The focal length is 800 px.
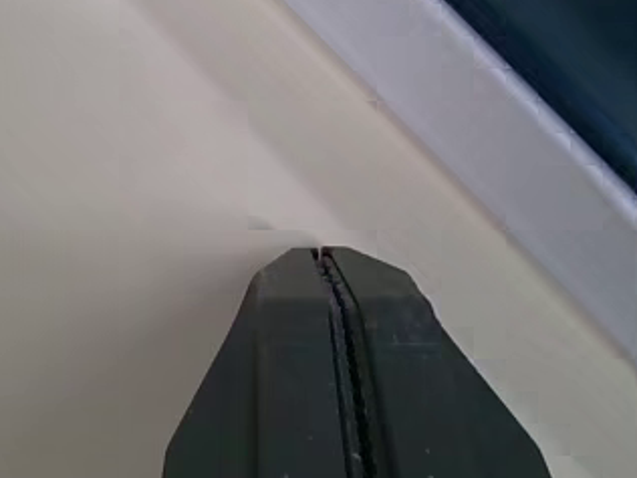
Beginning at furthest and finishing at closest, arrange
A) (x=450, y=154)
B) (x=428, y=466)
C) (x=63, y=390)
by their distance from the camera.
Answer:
(x=450, y=154), (x=63, y=390), (x=428, y=466)

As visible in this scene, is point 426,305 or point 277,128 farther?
point 277,128

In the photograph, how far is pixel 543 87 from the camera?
104mm

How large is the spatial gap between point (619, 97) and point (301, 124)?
4.3 centimetres

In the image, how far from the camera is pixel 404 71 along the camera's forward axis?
10.9cm

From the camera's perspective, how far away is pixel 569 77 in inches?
4.20

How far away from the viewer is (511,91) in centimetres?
10.2

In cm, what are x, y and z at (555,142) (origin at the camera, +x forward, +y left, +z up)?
(10.2, -3.0, 1.2)

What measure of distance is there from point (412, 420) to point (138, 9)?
0.227 ft

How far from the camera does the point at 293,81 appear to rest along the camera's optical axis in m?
0.112

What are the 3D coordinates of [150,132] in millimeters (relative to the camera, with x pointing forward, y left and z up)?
(101, 22, 14)

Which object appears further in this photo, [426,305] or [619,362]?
[619,362]

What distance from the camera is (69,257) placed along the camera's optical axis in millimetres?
91

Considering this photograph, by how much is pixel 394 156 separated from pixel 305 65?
0.059ft

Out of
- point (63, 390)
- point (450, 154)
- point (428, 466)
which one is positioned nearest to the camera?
point (428, 466)

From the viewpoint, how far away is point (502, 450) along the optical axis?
2.59 inches

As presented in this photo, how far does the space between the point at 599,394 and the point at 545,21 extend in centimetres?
5.1

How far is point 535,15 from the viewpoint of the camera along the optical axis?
108mm

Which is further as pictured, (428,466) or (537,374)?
(537,374)

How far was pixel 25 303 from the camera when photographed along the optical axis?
8.6cm

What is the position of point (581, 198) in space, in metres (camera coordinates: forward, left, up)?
(0.104, -0.033, 0.005)

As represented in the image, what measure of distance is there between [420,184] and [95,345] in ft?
0.167
